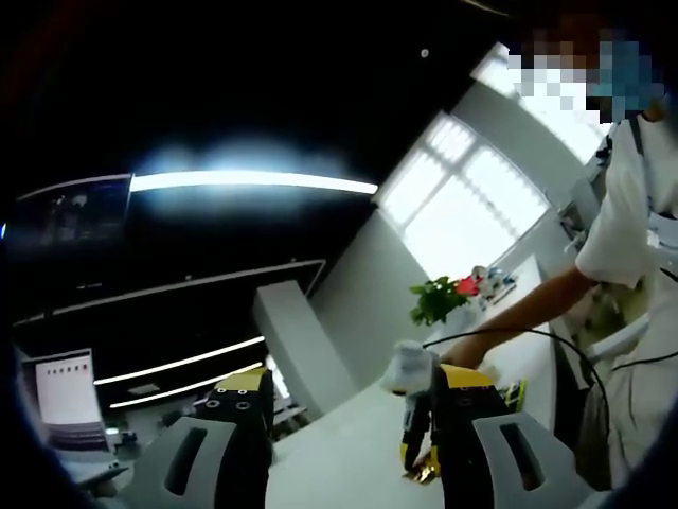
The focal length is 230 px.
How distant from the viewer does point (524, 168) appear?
5.452ft

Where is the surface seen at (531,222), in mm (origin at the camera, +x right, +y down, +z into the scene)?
(1907, -478, 1760)

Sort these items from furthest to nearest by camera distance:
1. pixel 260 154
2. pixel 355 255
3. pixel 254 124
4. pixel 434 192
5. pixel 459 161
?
pixel 355 255
pixel 434 192
pixel 459 161
pixel 260 154
pixel 254 124

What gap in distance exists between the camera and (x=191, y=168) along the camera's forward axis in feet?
4.113

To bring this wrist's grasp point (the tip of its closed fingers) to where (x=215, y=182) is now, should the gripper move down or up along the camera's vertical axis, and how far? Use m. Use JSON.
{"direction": "up", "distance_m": 0.720}

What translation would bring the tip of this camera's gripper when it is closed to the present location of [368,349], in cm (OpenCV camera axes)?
(29.7, 128.6, 337.7)

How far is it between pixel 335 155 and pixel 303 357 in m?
2.609

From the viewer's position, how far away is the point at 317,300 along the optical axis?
428.4cm

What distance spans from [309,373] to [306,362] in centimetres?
17.0

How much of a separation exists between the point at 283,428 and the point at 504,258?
3.413 metres

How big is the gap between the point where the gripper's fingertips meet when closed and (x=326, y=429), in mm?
773

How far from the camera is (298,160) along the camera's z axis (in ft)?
7.210

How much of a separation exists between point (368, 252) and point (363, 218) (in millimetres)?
510

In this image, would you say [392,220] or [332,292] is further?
[332,292]

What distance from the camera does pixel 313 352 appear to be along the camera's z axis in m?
2.954

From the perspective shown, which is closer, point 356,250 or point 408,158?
point 408,158

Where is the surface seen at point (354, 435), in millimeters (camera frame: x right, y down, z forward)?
(11, 455, 487)

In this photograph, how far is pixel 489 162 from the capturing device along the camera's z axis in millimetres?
1960

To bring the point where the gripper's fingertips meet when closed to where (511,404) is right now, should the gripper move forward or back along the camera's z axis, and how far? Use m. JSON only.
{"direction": "forward", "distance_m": 0.088}

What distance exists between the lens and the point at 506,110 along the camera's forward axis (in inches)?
62.45

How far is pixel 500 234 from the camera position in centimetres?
204.5

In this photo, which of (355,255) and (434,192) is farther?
(355,255)

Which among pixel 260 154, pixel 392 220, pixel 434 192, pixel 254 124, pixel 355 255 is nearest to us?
pixel 254 124

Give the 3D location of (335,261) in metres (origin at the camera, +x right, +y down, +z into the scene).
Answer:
(-0.252, -0.104, 3.816)

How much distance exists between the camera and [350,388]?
283.0 centimetres

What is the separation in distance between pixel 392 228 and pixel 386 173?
0.823 metres

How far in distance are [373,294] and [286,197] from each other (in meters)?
1.830
